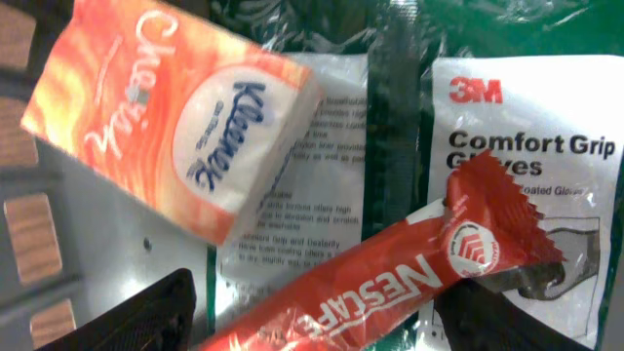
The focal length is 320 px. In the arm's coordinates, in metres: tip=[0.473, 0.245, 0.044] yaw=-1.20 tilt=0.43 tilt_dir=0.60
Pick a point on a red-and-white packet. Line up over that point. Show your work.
Red-and-white packet: at (349, 300)
Going straight down, the gripper lands at: (311, 287)
Error right in the image ≈ 0.011 m
Error up in the image ≈ 0.001 m
Image right, in the arm's axes = (cos(yaw), sin(yaw)) = (cos(-1.20), sin(-1.20)) = (0.362, -0.932)
Image up, in the arm's axes = (-sin(yaw), cos(yaw)) = (0.932, 0.362)
Move = error right * image right + error up * image up = 0.011 * (0.362, -0.932) + 0.001 * (0.932, 0.362) = (0.005, -0.010) m
Target = tip + move = (0.473, 0.245) + (0.005, -0.010) = (0.478, 0.235) m
Length of the move = sqrt(0.005^2 + (-0.010)^2) = 0.011 m
Lined up already (within 0.02 m)? 0.011 < 0.02, so yes
